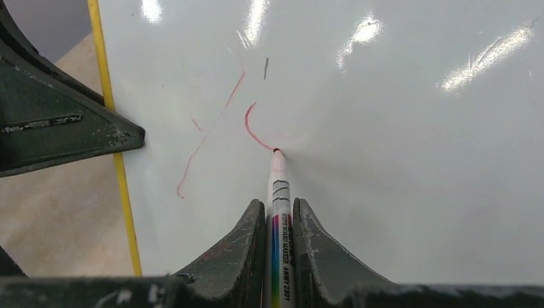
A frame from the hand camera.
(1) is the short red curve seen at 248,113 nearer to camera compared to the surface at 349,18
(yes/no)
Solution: No
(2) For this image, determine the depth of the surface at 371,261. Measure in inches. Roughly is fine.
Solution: Approximately 8 in
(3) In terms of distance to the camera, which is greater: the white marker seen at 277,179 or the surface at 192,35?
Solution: The surface at 192,35
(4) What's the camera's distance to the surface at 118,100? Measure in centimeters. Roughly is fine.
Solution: Approximately 23 cm
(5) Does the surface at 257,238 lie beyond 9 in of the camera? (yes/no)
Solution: No
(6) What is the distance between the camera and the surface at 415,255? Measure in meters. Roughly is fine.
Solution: Approximately 0.20 m
